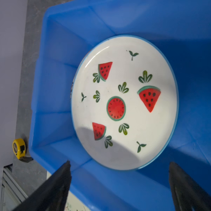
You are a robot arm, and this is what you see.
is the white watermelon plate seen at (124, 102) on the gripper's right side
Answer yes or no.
Yes
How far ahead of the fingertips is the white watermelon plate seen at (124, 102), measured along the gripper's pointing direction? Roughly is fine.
11 cm
